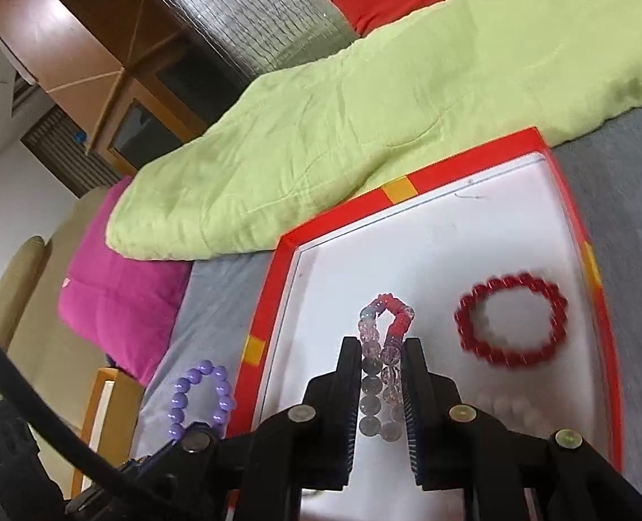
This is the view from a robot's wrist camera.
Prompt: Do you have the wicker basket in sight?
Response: no

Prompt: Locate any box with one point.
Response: column 399, row 190

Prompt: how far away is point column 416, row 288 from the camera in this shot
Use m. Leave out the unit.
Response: 0.231

